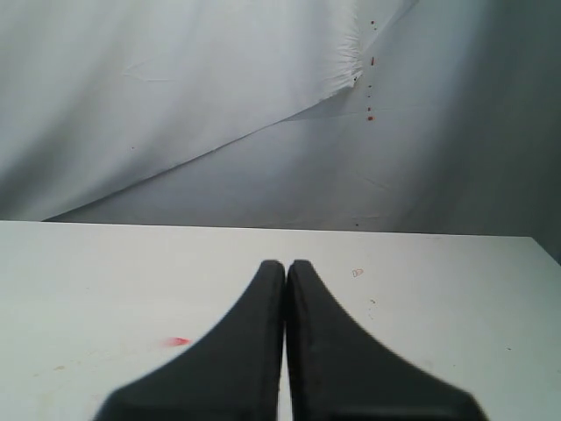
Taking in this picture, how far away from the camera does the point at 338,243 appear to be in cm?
65.6

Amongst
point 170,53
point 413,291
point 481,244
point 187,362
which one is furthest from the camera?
point 170,53

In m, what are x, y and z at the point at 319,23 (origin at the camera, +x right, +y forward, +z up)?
(0.071, 0.769, 0.301)

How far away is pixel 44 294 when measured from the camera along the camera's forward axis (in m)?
0.54

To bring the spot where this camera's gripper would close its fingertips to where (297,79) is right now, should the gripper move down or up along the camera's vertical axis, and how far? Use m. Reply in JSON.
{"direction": "up", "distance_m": 0.246}

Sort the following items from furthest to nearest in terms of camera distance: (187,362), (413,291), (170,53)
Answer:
(170,53)
(413,291)
(187,362)

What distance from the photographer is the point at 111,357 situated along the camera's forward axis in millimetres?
439

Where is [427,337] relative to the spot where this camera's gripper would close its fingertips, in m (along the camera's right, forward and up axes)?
(0.155, 0.341, -0.119)

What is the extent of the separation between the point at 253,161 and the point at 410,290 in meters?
0.44

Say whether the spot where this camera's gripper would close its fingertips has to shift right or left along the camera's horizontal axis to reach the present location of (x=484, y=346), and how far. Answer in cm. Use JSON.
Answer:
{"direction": "right", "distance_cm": 20.9}

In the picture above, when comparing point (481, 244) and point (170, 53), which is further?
point (170, 53)

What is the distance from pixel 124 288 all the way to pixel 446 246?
459 mm

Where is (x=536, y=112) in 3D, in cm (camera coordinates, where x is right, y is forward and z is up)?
(47.6, 80.7, 14.9)

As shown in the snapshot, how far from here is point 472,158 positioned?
33.39 inches

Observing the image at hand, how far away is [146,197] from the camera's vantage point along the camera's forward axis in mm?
918

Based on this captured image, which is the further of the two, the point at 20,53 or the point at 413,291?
the point at 20,53

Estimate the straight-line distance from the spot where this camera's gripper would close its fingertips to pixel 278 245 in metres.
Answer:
0.53

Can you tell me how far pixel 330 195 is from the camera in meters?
0.89

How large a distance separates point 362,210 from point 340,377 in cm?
85.5

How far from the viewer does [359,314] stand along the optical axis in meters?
0.49

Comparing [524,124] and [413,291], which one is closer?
[413,291]

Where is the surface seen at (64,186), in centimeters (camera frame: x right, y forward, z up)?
(-45.0, 91.2, 1.4)

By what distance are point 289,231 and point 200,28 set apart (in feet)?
1.32

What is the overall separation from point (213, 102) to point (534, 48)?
583mm

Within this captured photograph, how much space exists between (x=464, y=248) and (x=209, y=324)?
390 millimetres

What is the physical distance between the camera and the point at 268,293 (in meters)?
0.10

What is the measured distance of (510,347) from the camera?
448 mm
